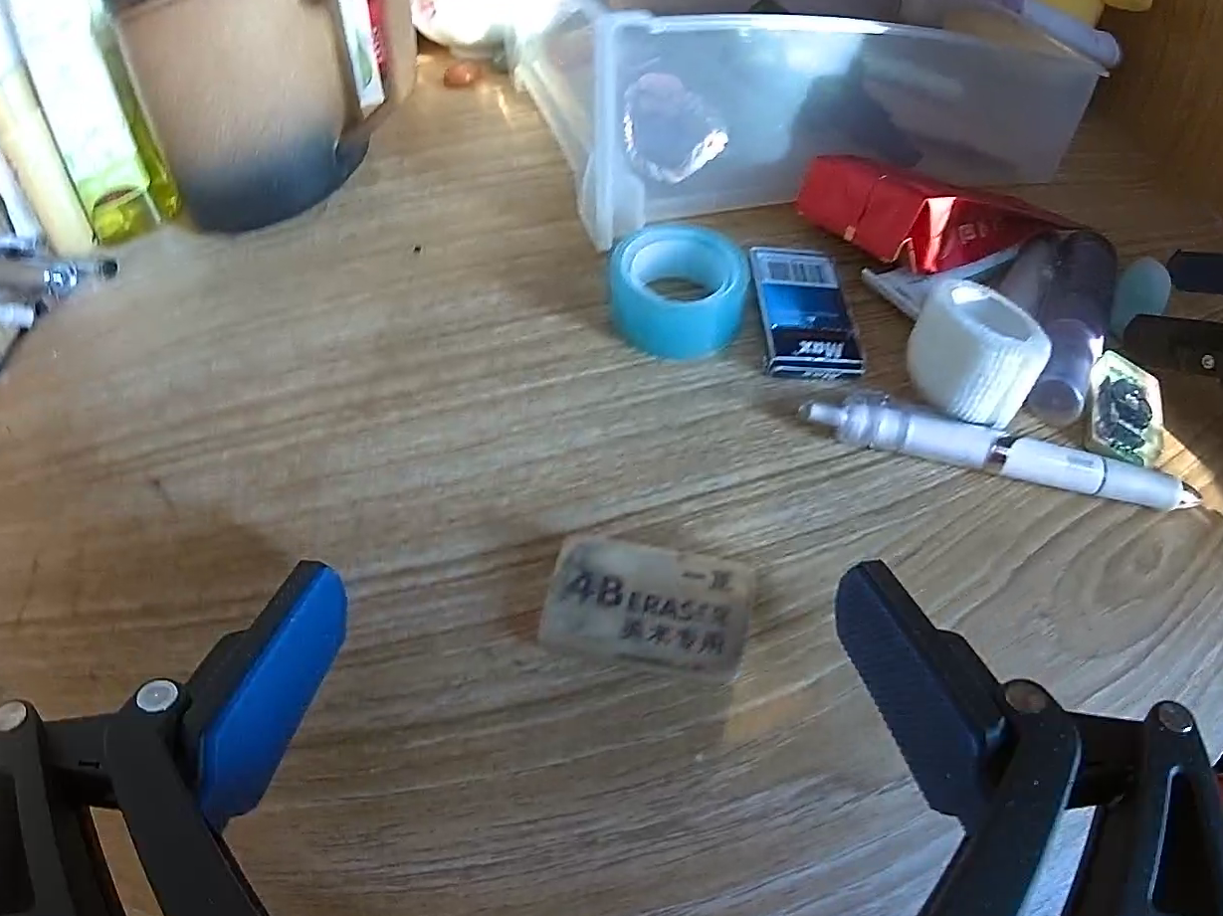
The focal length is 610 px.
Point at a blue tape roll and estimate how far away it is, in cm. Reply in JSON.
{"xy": [672, 330], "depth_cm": 15.8}
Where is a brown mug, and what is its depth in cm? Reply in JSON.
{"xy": [246, 91], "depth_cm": 16.4}
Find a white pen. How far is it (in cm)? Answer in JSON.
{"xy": [871, 420], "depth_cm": 13.9}
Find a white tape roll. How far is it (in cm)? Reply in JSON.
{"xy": [976, 352], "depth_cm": 13.0}
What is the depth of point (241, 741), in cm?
6.3
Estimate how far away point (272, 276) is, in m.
0.192
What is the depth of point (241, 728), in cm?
6.4
